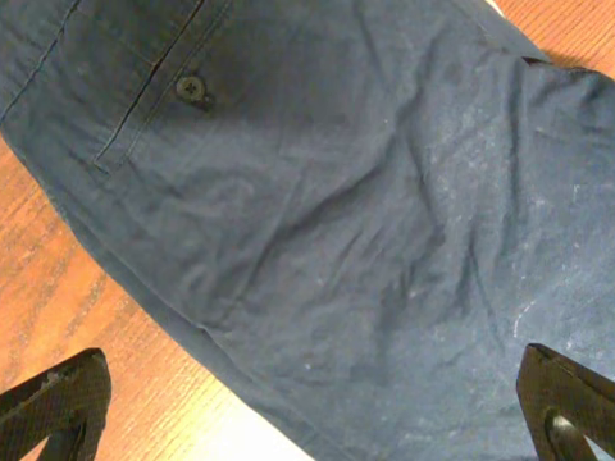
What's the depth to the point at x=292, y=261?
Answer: 24.9 centimetres.
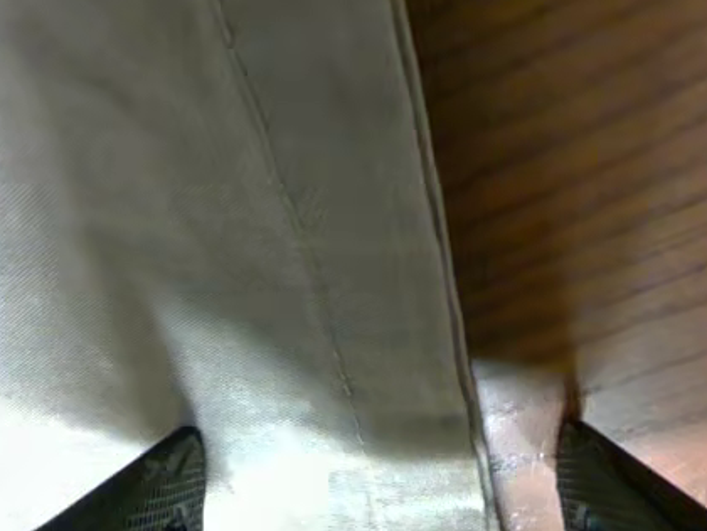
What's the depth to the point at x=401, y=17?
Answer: 6.6 centimetres.
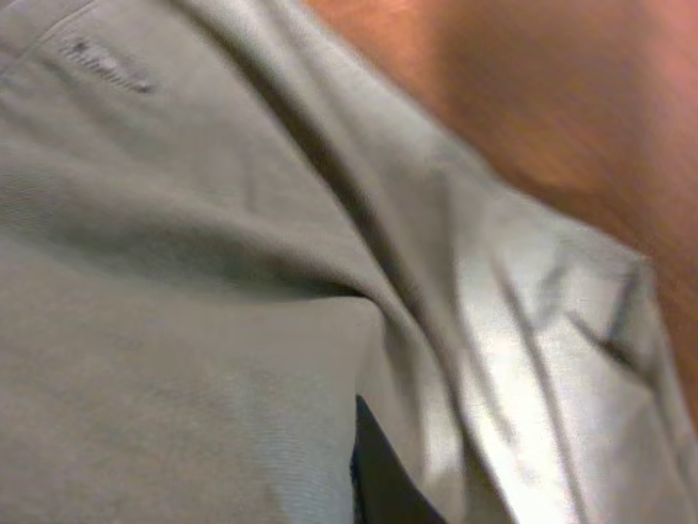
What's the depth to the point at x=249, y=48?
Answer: 19.6 centimetres.
